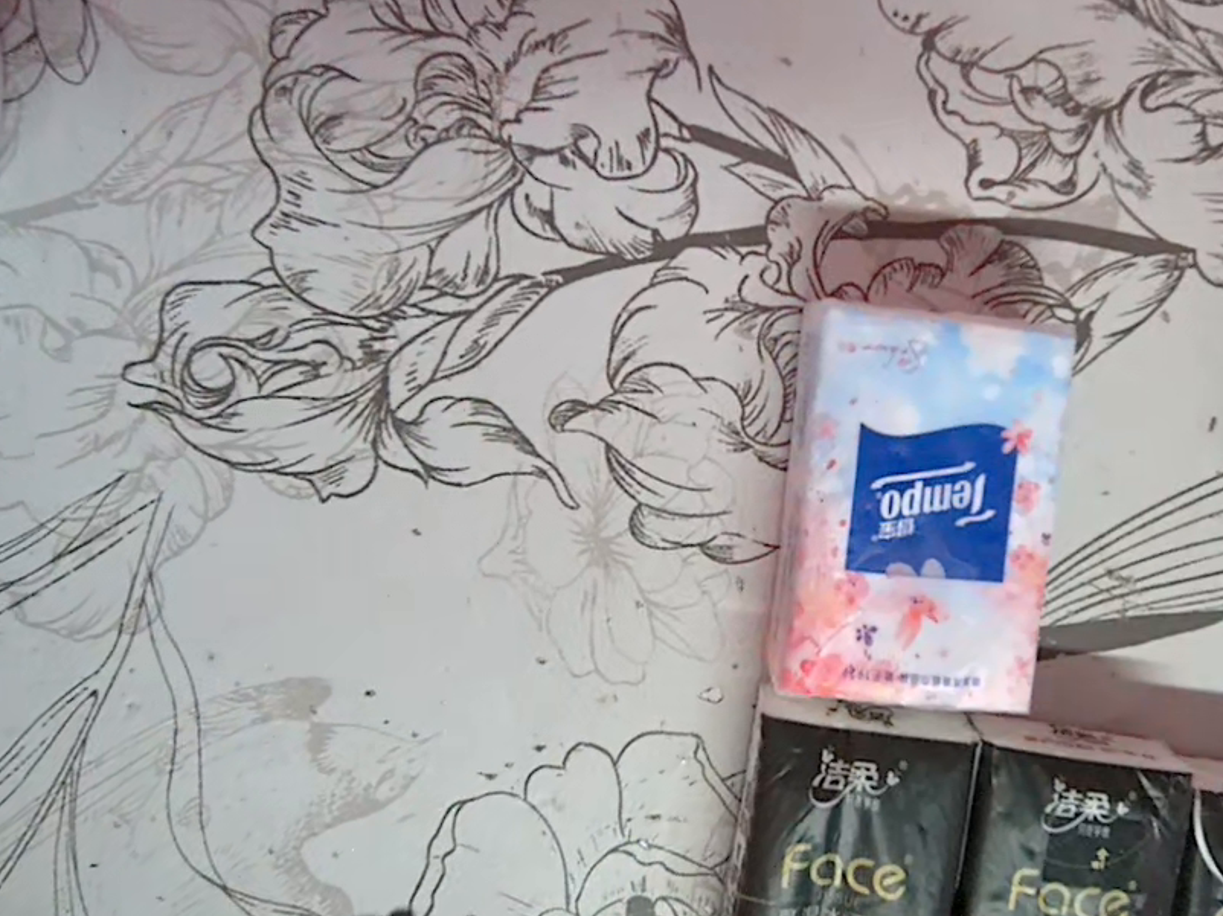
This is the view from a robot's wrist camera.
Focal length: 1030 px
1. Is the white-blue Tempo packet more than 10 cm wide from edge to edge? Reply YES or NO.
NO
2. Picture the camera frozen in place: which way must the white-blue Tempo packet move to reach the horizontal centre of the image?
left
